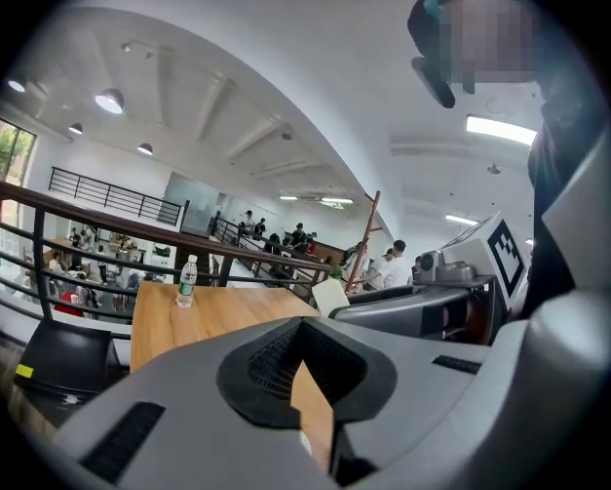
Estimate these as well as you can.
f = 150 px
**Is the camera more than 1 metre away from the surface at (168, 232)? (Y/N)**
N.

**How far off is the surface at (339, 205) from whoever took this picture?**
4.73 metres from the camera.

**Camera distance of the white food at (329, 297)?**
Maybe 0.12 metres.

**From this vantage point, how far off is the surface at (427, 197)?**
Roughly 3.11 metres.

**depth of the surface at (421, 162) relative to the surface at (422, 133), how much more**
About 0.54 metres.

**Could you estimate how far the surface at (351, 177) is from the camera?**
Roughly 1.61 metres.

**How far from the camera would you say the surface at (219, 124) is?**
That's 2.98 metres.

